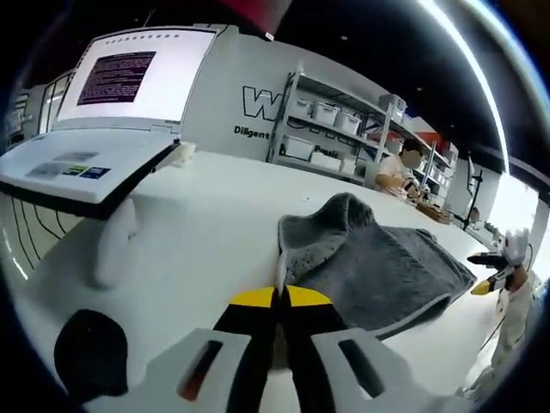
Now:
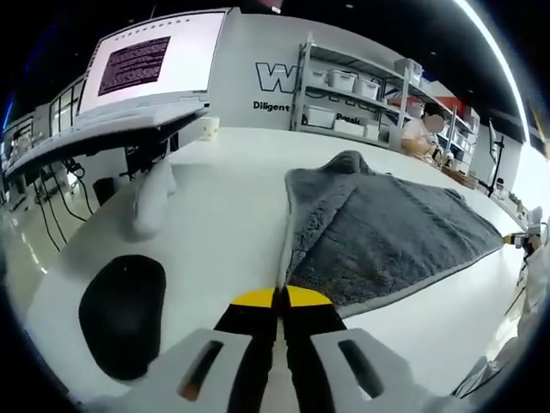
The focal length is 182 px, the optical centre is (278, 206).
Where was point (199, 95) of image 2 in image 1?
[172, 126]
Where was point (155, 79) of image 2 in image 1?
[132, 100]
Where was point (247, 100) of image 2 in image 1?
[228, 124]
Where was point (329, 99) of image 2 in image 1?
[310, 130]
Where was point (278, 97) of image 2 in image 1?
[260, 124]
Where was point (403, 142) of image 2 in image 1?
[378, 177]
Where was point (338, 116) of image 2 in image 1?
[316, 148]
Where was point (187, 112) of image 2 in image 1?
[147, 159]
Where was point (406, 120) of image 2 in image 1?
[384, 155]
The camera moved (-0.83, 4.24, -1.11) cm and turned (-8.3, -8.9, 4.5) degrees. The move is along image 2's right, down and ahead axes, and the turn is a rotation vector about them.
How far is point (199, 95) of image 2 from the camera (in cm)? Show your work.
Same point in image 1: (172, 126)
Lens distortion: too large to triangulate
Estimated depth ~ 25.4 cm
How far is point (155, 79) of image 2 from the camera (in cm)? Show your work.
Same point in image 1: (132, 100)
Lens distortion: too large to triangulate
Estimated depth ~ 21.5 cm
